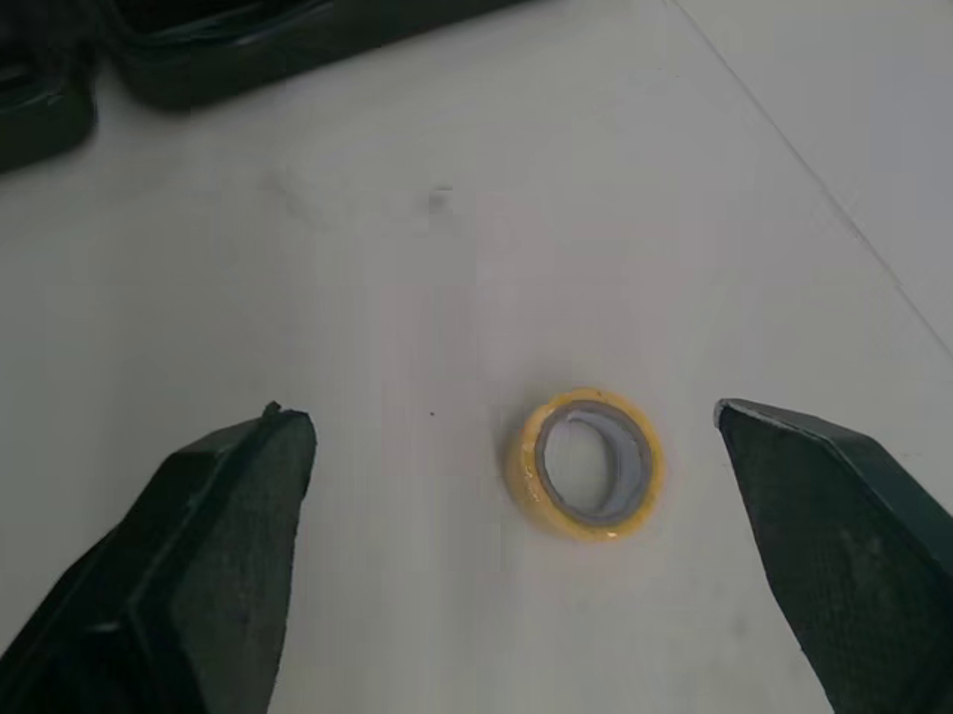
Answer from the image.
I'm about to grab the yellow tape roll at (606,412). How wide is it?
Approximately 4.6 cm.

